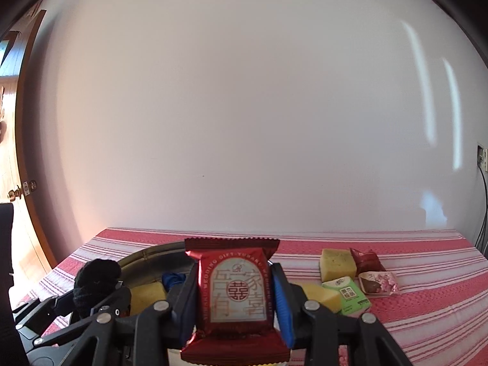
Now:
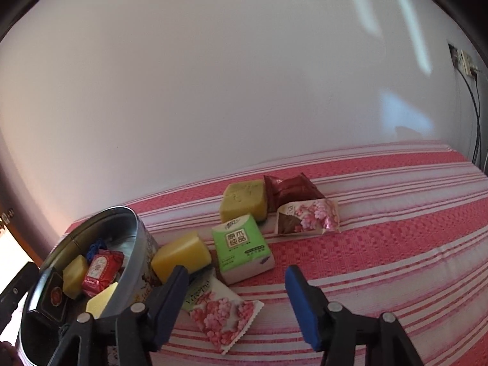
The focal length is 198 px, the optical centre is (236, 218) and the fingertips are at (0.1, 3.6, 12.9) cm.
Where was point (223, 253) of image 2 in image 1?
[343, 302]
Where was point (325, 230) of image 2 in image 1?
[392, 293]
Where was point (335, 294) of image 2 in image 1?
[401, 330]
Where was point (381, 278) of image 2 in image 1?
[422, 322]
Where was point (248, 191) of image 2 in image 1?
[342, 258]
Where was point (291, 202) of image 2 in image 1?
[370, 271]
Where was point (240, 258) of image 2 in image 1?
[356, 307]
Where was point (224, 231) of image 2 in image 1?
[336, 286]
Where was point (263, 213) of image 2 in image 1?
[354, 276]
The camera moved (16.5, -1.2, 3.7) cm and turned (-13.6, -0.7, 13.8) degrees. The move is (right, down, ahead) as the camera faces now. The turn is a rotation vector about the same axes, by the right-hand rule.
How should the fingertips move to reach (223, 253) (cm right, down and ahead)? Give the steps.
Same point in image 1: (343, 302)
Lens distortion: too large to triangulate
Depth ≈ 18.4 cm
Right of the camera = (x - centre x) × depth / focal length = (223 - 236) × 18.4 / 198 = -1.2 cm
Down from the camera = (y - centre y) × depth / focal length = (253 - 218) × 18.4 / 198 = 3.3 cm
Offset = (right, down, depth) - fingertips = (-1.2, 3.3, 18.4) - (0.1, 3.6, 12.9) = (-1.3, -0.3, 5.5) cm
Is that point where the fingertips would close? no
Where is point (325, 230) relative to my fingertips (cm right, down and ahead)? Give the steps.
Same point in image 1: (392, 293)
Lens distortion: too large to triangulate
Depth ≈ 19.3 cm
Right of the camera ≈ 9.4 cm
Down from the camera ≈ 1.3 cm
Offset = (right, down, depth) - fingertips = (9.4, 1.3, 19.3) - (0.1, 3.6, 12.9) = (9.3, -2.3, 6.4) cm
Is that point where the fingertips would close? no
